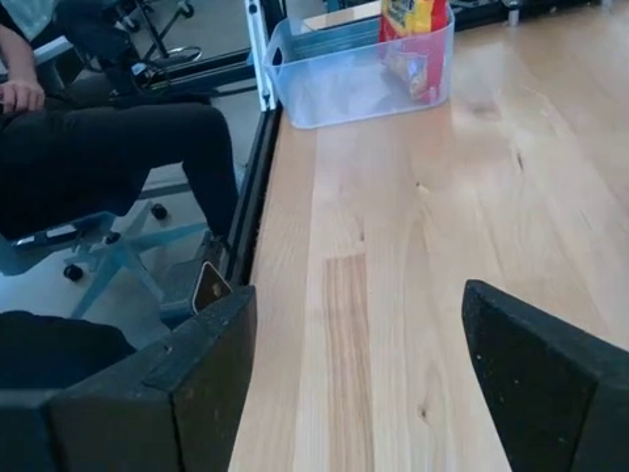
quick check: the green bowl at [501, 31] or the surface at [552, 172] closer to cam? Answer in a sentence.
I can't tell, because I don't see any green bowl.

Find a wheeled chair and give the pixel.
[29, 243]

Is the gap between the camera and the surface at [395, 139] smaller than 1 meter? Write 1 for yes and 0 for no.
1

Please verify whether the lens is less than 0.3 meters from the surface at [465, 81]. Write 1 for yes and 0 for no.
0

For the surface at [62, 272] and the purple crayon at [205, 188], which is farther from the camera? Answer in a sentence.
This image doesn't seem to have a purple crayon in it.

